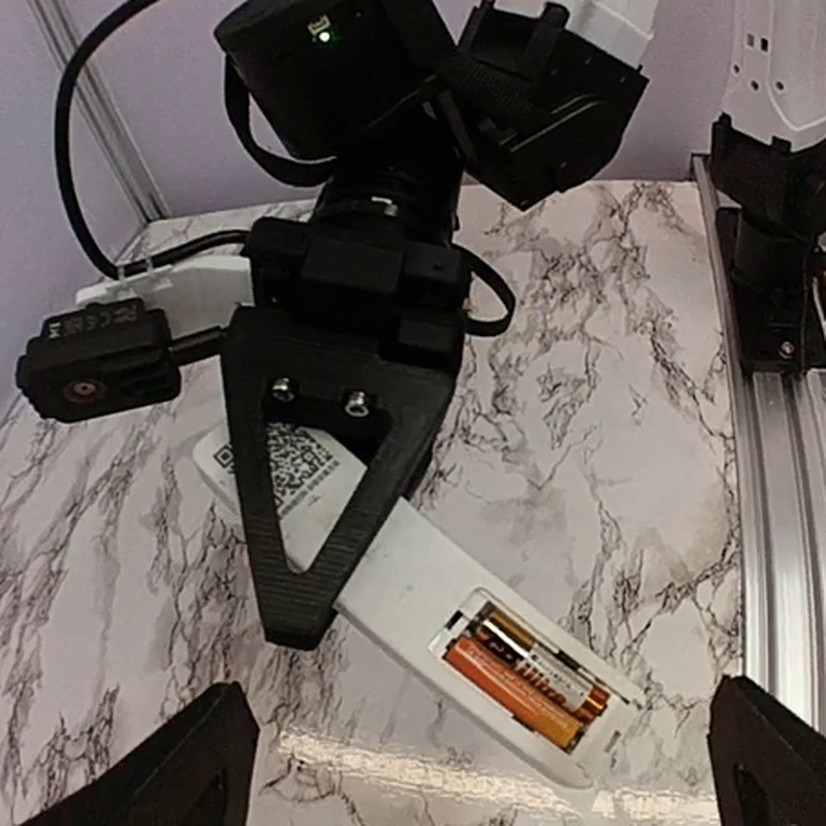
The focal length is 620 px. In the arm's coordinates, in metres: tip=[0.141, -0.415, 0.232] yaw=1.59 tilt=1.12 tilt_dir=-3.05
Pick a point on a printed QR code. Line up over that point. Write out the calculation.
Printed QR code: at (302, 463)
Where the gripper would land: (526, 762)
Offset right in the image ≈ -0.055 m
Offset up in the image ≈ 0.078 m
Image right, in the arm's axes = (cos(yaw), sin(yaw)) = (cos(1.59), sin(1.59)) = (-0.019, 1.000)
Image up, in the arm's axes = (-sin(yaw), cos(yaw)) = (-1.000, -0.019)
Move = offset right · image right + offset up · image up = -0.055 · (-0.019, 1.000) + 0.078 · (-1.000, -0.019) = (-0.077, -0.056) m
Goal = tip + move = (0.141, -0.415) + (-0.077, -0.056) = (0.064, -0.471) m
Length of the move = √((-0.077)² + (-0.056)²) = 0.095 m
Lined up to begin with (within 0.02 m)? 0.095 ≥ 0.02, so no
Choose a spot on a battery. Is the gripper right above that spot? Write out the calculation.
Battery: at (475, 663)
Where the gripper would land: (526, 762)
Offset right in the image ≈ -0.011 m
Offset up in the image ≈ 0.027 m
Image right, in the arm's axes = (cos(yaw), sin(yaw)) = (cos(1.59), sin(1.59)) = (-0.019, 1.000)
Image up, in the arm's axes = (-sin(yaw), cos(yaw)) = (-1.000, -0.019)
Move = offset right · image right + offset up · image up = -0.011 · (-0.019, 1.000) + 0.027 · (-1.000, -0.019) = (-0.027, -0.012) m
Goal = tip + move = (0.141, -0.415) + (-0.027, -0.012) = (0.114, -0.427) m
Length of the move = √((-0.027)² + (-0.012)²) = 0.030 m
Lined up (within 0.02 m)? 0.030 ≥ 0.02, so no
